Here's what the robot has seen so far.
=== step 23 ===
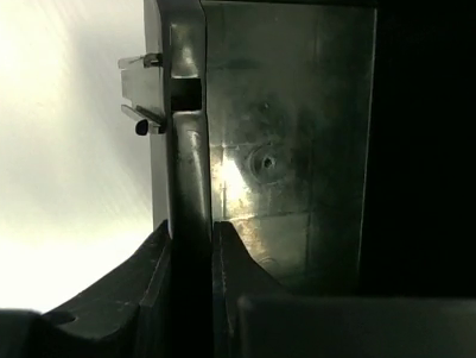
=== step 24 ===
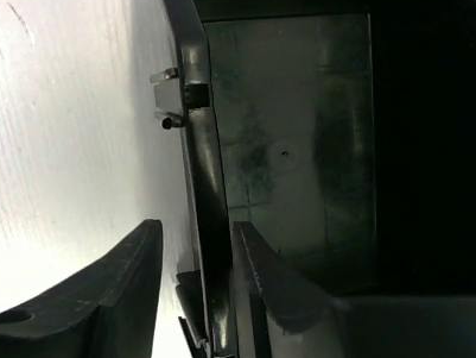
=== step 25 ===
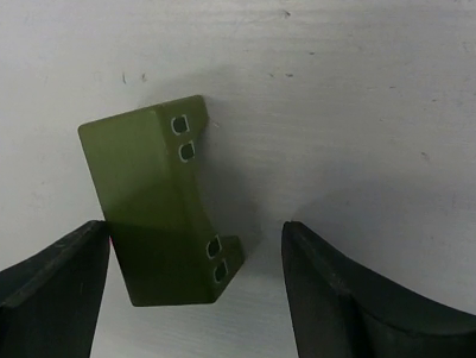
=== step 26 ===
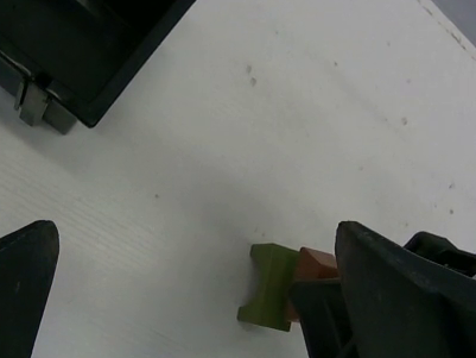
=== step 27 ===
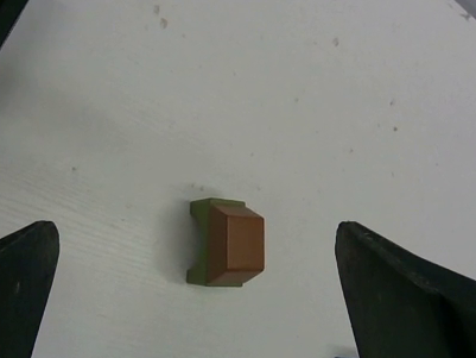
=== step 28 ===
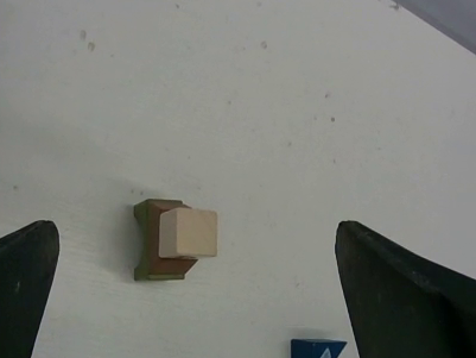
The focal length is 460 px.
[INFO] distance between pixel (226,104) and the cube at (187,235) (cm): 17.7
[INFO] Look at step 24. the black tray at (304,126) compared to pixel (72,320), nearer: pixel (72,320)
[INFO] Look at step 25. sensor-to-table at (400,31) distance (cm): 12.8
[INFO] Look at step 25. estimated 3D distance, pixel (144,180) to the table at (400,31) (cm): 8.2
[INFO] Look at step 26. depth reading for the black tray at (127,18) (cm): 33.5
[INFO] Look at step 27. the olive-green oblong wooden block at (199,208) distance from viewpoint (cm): 32.9
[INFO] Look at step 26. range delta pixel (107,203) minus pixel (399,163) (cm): -15.0
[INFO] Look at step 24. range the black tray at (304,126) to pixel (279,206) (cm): 4.0
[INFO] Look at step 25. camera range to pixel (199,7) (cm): 14.5
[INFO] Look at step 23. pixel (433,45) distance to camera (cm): 18.5
